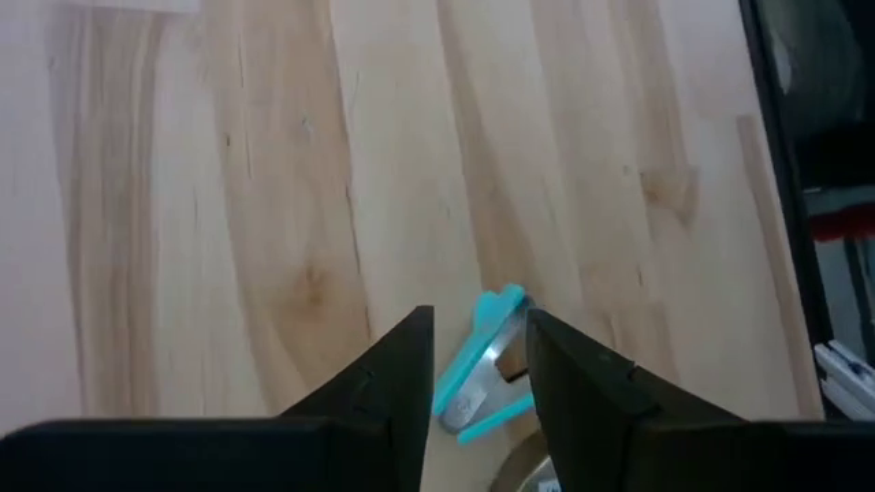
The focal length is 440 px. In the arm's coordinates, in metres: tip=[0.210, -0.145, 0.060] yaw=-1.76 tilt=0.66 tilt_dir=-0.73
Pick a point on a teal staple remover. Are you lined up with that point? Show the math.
Teal staple remover: pixel (481, 372)
Going straight down, the gripper lands at: (411, 331)
Gap right in the image ≈ 0.024 m
Gap up in the image ≈ -0.015 m
Image right, in the arm's axes = (cos(yaw), sin(yaw)) = (cos(-1.76), sin(-1.76)) = (-0.188, -0.982)
Image up, in the arm's axes = (-sin(yaw), cos(yaw)) = (0.982, -0.188)
Move = gap right × image right + gap up × image up = 0.024 × (-0.188, -0.982) + (-0.015) × (0.982, -0.188) = (-0.019, -0.021) m
New position = tip + move = (0.210, -0.145) + (-0.019, -0.021) = (0.191, -0.166) m
Length of the move = √((-0.019)² + (-0.021)²) = 0.028 m
Lined up (within 0.02 m)? 0.028 ≥ 0.02, so no
